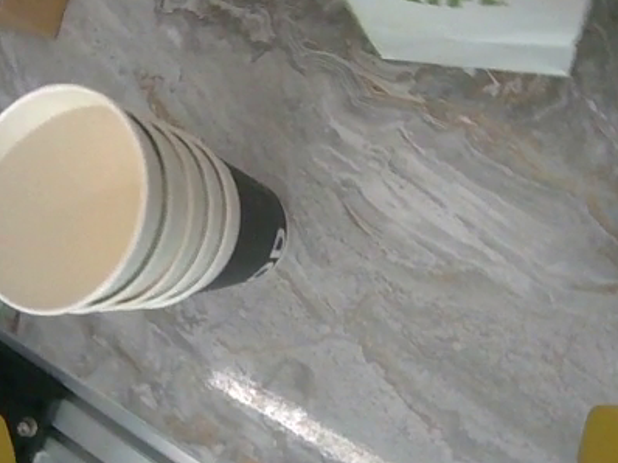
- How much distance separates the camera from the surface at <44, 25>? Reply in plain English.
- Around 45.1 cm.
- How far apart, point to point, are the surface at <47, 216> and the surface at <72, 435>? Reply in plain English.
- I get 24.2 cm.
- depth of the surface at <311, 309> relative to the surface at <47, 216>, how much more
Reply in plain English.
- 12.3 cm.
